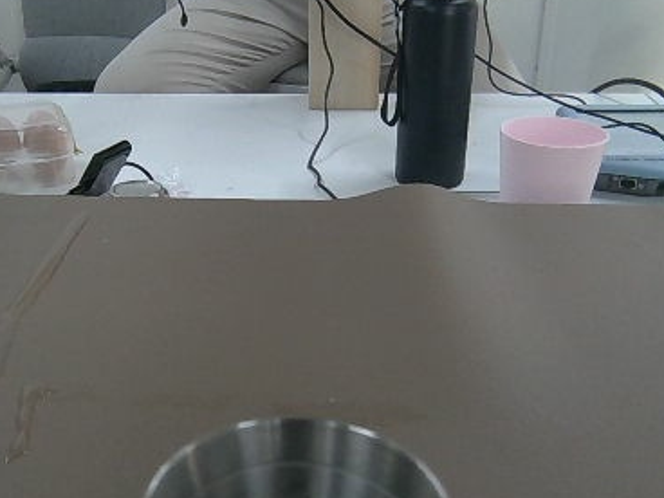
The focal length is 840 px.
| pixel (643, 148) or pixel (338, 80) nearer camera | pixel (643, 148) |
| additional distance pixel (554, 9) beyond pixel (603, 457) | 2073 mm |
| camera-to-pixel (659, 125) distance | 969 mm |
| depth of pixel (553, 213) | 537 mm |
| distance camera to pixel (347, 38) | 1102 mm |
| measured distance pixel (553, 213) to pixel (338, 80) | 634 mm |
